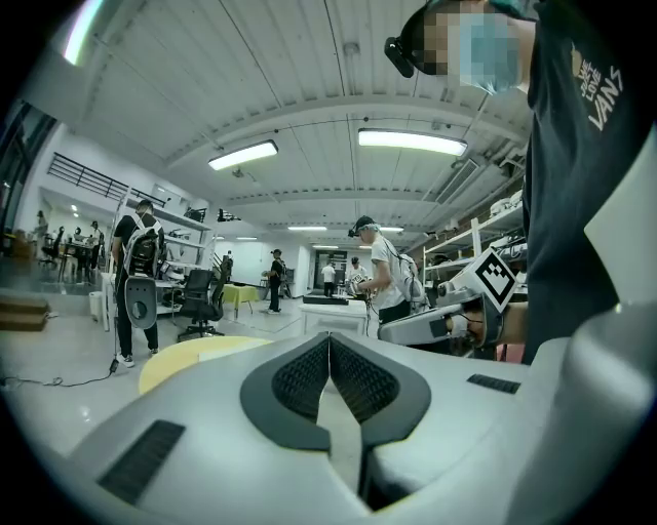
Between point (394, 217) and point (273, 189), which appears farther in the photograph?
point (394, 217)

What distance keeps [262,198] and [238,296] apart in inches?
97.90

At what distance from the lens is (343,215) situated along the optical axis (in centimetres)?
467.3

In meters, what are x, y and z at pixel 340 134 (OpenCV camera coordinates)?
(0.151, -1.733, 1.824)

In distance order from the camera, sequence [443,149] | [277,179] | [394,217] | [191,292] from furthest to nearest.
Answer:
[394,217]
[277,179]
[191,292]
[443,149]

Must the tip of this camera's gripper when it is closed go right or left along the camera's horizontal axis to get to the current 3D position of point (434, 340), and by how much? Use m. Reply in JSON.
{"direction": "right", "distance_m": 0.109}

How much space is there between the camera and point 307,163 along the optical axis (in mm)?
2487

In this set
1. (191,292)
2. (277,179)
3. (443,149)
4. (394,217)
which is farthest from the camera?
(394,217)

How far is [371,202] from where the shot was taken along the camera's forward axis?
3.680 meters

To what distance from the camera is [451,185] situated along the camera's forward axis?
221.1cm

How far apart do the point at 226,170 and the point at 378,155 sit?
2.911 m

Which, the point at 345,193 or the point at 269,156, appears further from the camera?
the point at 345,193

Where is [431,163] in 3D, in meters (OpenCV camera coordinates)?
(1.693, -1.591, 2.070)

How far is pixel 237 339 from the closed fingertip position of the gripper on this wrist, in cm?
78.7

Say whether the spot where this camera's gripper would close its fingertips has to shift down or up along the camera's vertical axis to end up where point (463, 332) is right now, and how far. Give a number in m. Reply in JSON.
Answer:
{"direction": "down", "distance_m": 0.035}

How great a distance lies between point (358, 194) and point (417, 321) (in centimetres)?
345.5

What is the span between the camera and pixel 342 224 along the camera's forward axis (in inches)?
207.27

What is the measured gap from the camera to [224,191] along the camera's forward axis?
11.123 ft

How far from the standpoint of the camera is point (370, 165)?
94.96 inches

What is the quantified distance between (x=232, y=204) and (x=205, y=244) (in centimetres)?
136.9

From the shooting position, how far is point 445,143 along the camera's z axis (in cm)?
125.0

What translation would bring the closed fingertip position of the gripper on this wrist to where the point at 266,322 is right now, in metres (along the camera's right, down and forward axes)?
(-1.355, 1.305, 2.957)

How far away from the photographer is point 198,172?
2.500m

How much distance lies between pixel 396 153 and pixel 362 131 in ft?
3.225

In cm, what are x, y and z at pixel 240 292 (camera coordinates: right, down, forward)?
(-195.9, 74.4, 313.6)

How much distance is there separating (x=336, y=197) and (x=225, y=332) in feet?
11.246

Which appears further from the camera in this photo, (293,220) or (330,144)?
(293,220)
